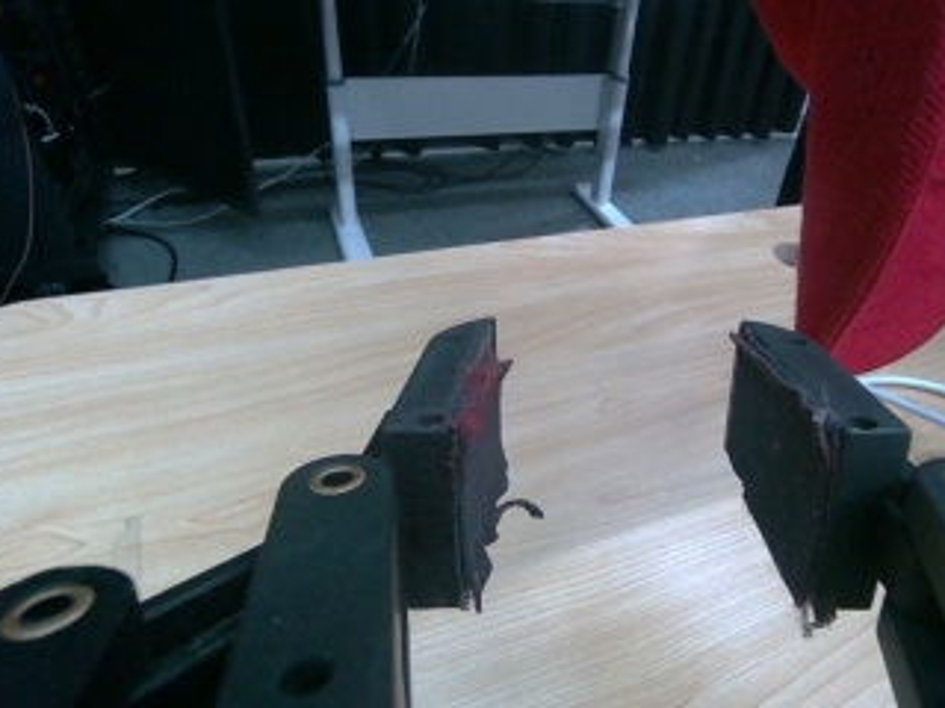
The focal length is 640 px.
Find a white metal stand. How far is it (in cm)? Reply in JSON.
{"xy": [403, 107], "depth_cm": 155.2}
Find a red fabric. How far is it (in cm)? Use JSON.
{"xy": [890, 66], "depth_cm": 10.1}
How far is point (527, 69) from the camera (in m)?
1.874
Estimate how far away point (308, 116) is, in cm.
188.1
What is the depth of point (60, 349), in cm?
33.7
